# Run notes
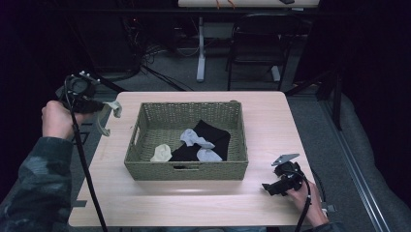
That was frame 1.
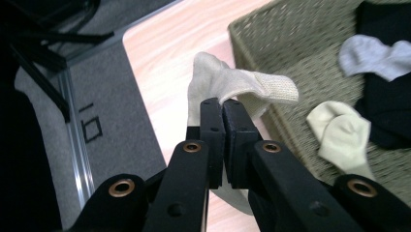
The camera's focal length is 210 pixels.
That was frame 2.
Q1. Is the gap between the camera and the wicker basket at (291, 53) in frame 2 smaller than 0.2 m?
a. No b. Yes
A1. a.

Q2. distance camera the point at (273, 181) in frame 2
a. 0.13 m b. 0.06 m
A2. b.

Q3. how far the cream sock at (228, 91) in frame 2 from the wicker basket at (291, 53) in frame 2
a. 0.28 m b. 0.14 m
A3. a.

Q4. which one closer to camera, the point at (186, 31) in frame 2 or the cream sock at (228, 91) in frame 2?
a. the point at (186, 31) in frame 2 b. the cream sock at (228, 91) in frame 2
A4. b.

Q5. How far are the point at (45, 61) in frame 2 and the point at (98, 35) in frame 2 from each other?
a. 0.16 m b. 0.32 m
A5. b.

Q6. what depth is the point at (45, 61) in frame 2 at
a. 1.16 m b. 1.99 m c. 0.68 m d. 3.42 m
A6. a.

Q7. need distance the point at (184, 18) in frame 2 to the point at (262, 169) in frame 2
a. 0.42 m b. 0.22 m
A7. a.

